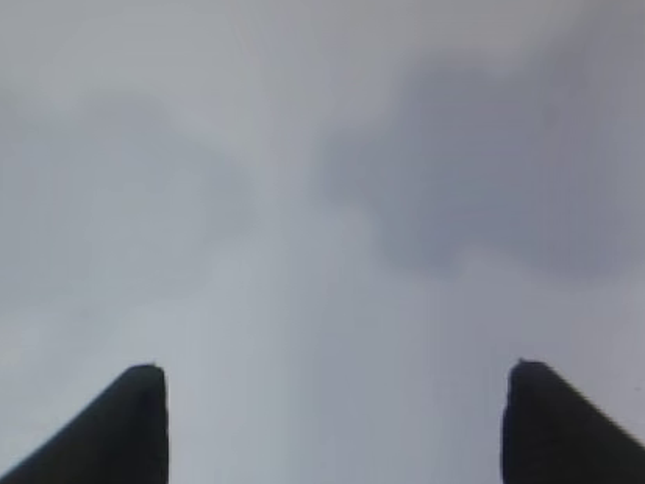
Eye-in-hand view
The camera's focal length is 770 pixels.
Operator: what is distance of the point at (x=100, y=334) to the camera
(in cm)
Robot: 23.6 cm
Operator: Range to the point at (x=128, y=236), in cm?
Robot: 23.6 cm
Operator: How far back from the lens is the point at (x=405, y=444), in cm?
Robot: 23.8 cm
